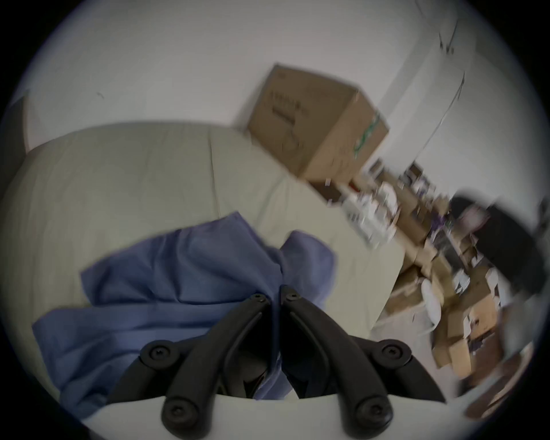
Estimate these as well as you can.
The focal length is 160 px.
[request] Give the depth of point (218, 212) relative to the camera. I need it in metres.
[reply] 0.386 metres
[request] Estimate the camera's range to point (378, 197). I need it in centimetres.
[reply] 105.1 centimetres
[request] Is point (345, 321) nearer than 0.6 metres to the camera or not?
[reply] yep
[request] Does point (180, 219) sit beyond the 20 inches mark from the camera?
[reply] nope
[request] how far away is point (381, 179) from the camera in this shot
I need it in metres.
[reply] 1.296 metres
